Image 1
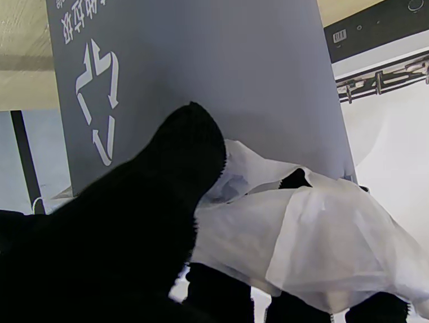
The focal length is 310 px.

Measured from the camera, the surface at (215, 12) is 15 cm away.
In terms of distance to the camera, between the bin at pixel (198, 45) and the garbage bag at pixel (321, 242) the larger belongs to the bin.
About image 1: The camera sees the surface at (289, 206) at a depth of 11 cm.
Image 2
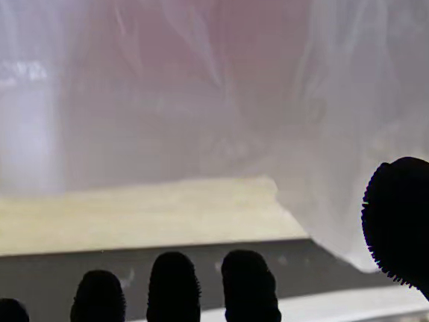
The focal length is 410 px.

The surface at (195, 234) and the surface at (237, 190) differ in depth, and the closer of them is the surface at (237, 190).
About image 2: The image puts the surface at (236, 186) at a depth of 31 cm.
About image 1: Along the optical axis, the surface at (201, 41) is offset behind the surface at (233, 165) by 4 cm.
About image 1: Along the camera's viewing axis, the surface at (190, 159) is 8 cm out.
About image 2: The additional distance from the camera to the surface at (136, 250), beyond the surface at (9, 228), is 8 cm.
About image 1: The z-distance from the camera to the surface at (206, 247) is 11 cm.
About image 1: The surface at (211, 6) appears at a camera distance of 15 cm.
